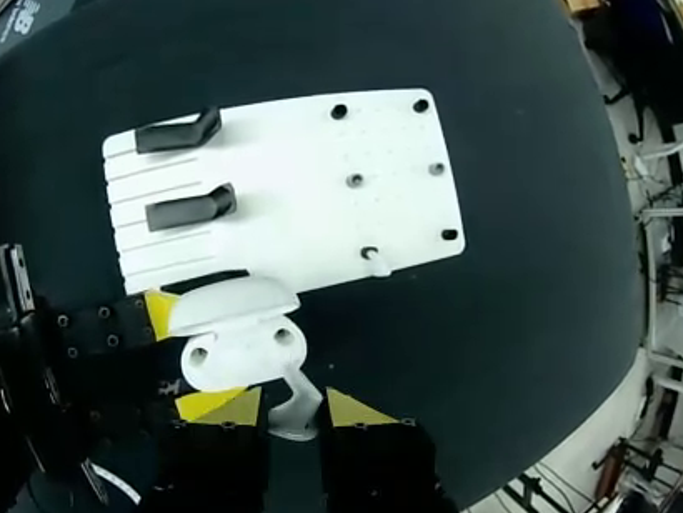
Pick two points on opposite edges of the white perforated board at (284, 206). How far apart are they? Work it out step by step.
True span ≈ 15.9 cm
Edges: (267, 102), (298, 291)
Span in the image = √((298 - 267)² + (291 - 102)²) = 192 px
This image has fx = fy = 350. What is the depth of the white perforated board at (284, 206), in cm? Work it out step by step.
Distance from the camera = focal length · true span / span in the image = 350 · 15.9 / 192 = 29.0 cm
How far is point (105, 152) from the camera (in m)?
0.255
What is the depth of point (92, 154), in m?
0.259
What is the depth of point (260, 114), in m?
0.271
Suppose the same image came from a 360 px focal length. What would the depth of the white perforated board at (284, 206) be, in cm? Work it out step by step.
Distance from the camera = focal length · true span / span in the image = 360 · 15.9 / 192 = 29.8 cm
